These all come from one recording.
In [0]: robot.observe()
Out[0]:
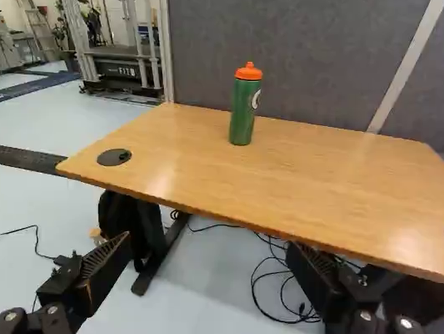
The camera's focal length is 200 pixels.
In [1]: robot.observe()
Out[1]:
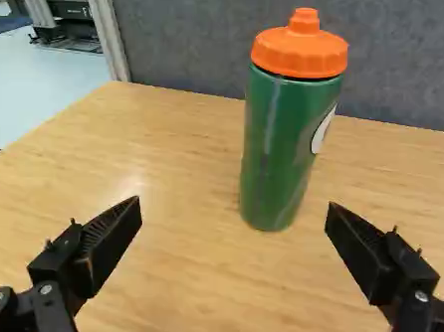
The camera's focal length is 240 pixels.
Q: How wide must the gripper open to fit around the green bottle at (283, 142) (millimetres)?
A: 66
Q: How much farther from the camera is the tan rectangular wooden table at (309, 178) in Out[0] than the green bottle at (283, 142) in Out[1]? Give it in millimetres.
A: 317
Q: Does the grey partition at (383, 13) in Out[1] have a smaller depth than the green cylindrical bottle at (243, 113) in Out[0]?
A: yep
